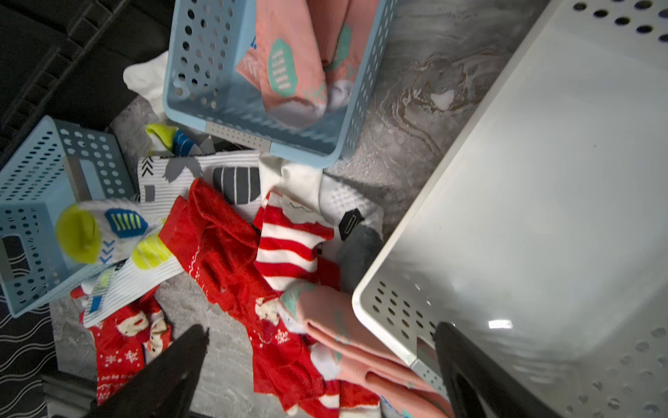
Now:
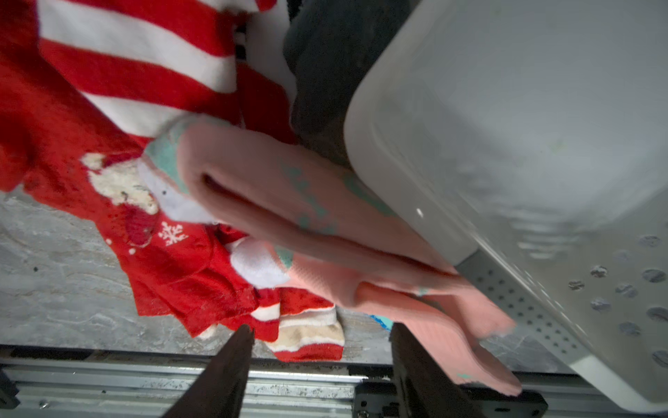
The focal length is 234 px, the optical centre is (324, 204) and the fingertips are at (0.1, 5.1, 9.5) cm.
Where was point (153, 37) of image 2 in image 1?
[289, 255]
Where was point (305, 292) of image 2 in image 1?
[356, 388]
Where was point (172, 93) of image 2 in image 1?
[292, 272]
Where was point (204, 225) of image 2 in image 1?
[299, 333]
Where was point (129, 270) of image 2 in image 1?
[257, 357]
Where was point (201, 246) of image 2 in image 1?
[296, 345]
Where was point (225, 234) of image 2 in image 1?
[307, 339]
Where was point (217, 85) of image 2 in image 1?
[309, 270]
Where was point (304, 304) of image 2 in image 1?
[356, 400]
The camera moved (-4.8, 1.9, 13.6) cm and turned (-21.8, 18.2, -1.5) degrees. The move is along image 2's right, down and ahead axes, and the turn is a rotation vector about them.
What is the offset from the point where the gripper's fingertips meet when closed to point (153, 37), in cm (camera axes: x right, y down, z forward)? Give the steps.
Match in image 1: (289, 255)
Lens distortion: small, but non-square pixels can throw off triangulation
Depth: about 9.4 cm
Right of the camera: about -6.9 cm
Down from the camera: about -6.3 cm
From the fingertips = (right, down, depth) - fingertips = (-6.9, -6.3, 9.4) - (0.1, 5.1, 9.5) = (-7.0, -11.4, -0.1) cm
Would closing now pinch that exact spot? no
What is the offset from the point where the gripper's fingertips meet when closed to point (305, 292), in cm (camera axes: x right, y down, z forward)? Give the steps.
Match in image 1: (356, 388)
Lens distortion: small
Without the rotation = (356, 388) rotated by (21.8, -18.2, 1.5) degrees = (278, 273)
Shift in x = 278 - 305 = -27 px
Pixels from centre = 278 - 324 = -46 px
Depth = (focal length * move right - pixels from centre * move ahead) / shift = (234 * (-4.8) - (-46) * 13.6) / (-27) = (-1123.2 - (-625.6)) / (-27) = -497.6 / (-27) = 18.4 cm
Right of the camera: about -1.5 cm
Down from the camera: about 6.4 cm
From the fingertips = (right, down, depth) - fingertips = (-1.5, 6.4, 18.4) - (0.1, 5.1, 9.5) = (-1.6, 1.3, 8.9) cm
Would closing now pinch that exact spot? no
